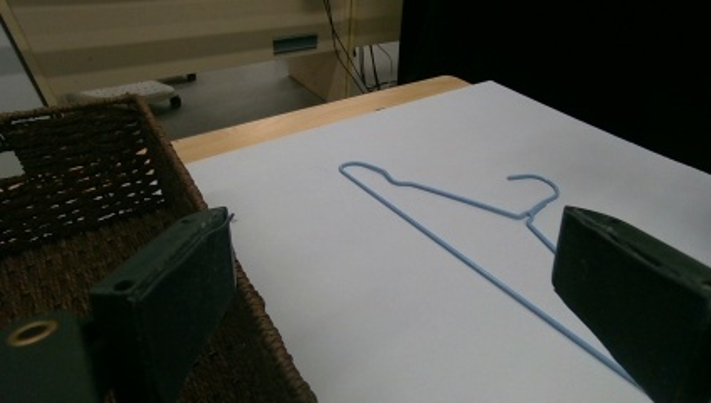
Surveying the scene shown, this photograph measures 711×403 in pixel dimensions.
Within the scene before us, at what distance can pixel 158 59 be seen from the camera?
1.267m

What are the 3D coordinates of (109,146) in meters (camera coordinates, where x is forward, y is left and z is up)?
(0.311, 0.212, 0.047)

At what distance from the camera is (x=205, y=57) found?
4.438 feet

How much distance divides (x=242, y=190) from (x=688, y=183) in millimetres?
565

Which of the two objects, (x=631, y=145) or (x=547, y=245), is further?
(x=631, y=145)

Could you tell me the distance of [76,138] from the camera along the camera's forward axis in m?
0.293

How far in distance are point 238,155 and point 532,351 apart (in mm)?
373

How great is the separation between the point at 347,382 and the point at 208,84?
2.068 metres

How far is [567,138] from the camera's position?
54.6cm

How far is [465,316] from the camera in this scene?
0.297m

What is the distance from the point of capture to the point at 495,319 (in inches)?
11.68

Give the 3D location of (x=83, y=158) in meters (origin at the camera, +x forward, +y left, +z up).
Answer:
(0.303, 0.229, 0.036)

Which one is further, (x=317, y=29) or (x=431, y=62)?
(x=317, y=29)

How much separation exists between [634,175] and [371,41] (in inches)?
56.30

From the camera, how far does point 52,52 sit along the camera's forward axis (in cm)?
108.9

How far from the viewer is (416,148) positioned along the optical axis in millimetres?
494

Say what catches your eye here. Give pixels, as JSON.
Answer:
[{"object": "hanger", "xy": [470, 244]}]

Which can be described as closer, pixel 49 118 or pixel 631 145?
pixel 49 118
